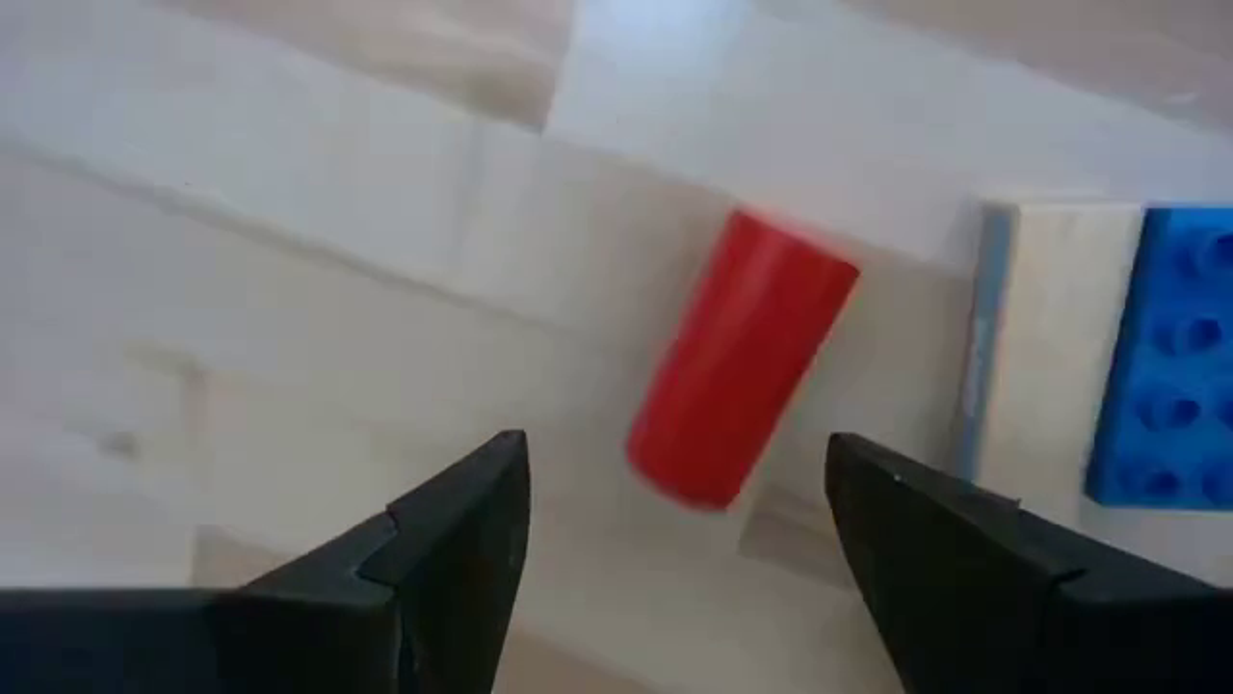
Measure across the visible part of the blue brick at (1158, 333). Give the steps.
Physical span ≈ 6.4 cm
Opposite edges: (1158, 209), (1158, 507)
Span in pixels = 507 - 209 = 298 px
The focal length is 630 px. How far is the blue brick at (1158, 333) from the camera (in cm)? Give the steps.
Distance from the camera = focal length * physical span / span in pixels = 630 * 6.4 / 298 = 13.5 cm
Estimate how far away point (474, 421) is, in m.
0.170
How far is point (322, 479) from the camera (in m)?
0.182
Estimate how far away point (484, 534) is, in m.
0.081
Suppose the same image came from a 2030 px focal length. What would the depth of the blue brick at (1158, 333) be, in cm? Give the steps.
Distance from the camera = focal length * physical span / span in pixels = 2030 * 6.4 / 298 = 43.6 cm
